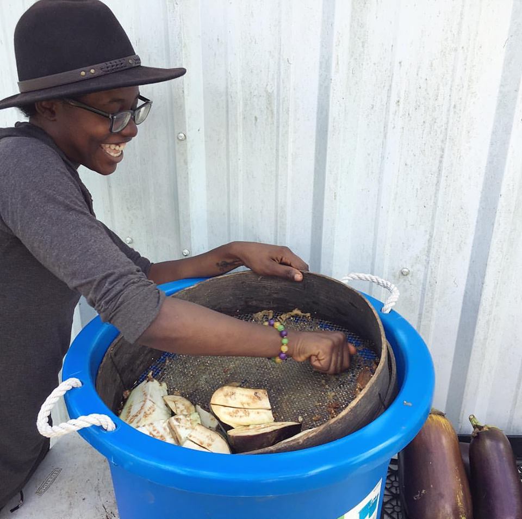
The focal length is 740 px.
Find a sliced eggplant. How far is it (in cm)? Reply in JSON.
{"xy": [261, 435], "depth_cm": 114.1}
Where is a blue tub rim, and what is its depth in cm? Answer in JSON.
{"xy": [255, 465], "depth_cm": 101.8}
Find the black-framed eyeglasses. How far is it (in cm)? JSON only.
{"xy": [120, 115], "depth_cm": 121.0}
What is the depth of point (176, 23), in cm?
147.0
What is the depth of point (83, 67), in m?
1.135
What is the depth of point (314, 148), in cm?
151.4
